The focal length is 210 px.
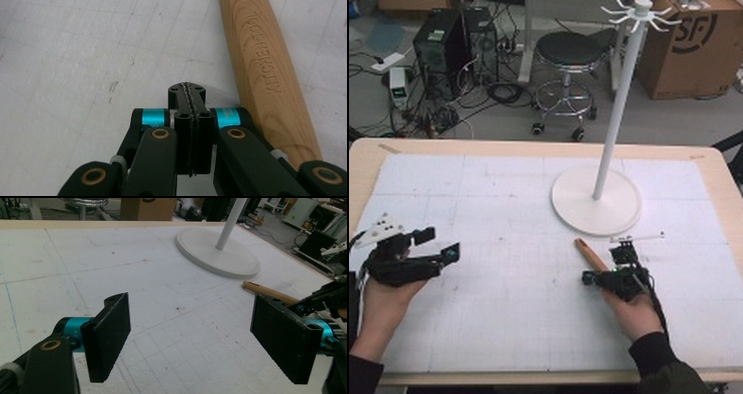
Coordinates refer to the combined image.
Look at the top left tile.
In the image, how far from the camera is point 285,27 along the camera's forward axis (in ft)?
0.325

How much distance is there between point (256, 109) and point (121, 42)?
0.346ft

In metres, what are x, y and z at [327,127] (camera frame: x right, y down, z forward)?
(0.061, 0.012, 0.083)

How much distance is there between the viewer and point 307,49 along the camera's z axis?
9.3 centimetres

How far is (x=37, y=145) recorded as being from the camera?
0.525 feet

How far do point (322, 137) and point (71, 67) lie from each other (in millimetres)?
169

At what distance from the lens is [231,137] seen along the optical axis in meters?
0.067

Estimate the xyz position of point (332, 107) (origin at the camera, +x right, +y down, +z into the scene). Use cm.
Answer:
(6.3, 0.4, 8.4)

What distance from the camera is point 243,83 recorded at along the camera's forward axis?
9.7cm

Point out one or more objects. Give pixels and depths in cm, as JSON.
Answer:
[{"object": "wooden handle", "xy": [266, 65], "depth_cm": 9.1}]

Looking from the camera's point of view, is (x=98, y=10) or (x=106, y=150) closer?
(x=106, y=150)

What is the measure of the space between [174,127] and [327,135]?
60 millimetres

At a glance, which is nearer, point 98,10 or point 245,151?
point 245,151

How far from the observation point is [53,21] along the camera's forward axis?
0.195m

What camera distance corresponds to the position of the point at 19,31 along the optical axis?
0.734 feet

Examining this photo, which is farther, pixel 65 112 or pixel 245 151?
pixel 65 112

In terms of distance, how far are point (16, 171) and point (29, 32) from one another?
143 mm

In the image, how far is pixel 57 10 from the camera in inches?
7.73
